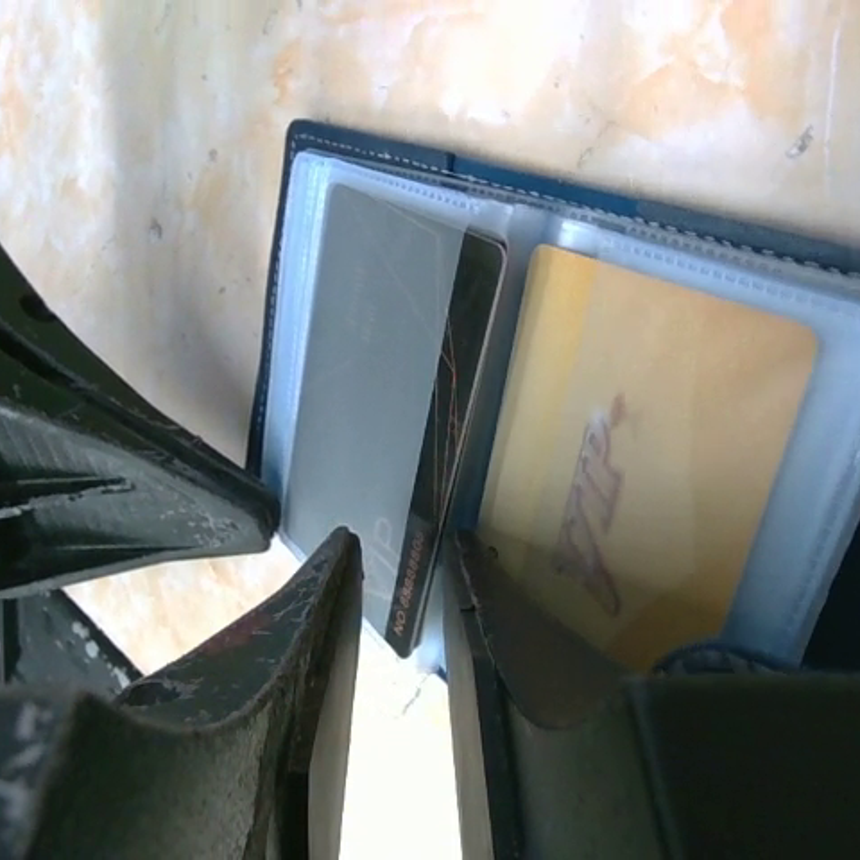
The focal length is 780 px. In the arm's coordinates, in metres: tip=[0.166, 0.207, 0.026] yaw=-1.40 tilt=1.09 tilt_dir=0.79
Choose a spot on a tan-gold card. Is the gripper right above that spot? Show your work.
Tan-gold card: at (660, 371)
Where the gripper would land: (426, 538)
Gap right in the picture ≈ 0.051 m
Gap up in the picture ≈ 0.032 m
Picture right, in the arm's axes = (cos(yaw), sin(yaw)) = (cos(-1.40), sin(-1.40)) = (0.170, -0.985)
Picture up, in the arm's axes = (-sin(yaw), cos(yaw)) = (0.985, 0.170)
Move = gap right · picture right + gap up · picture up = 0.051 · (0.170, -0.985) + 0.032 · (0.985, 0.170) = (0.040, -0.045) m
New position = tip + move = (0.166, 0.207) + (0.040, -0.045) = (0.206, 0.162) m
Length of the move = √(0.040² + (-0.045)²) = 0.060 m
Lined up (within 0.02 m)? 0.060 ≥ 0.02, so no
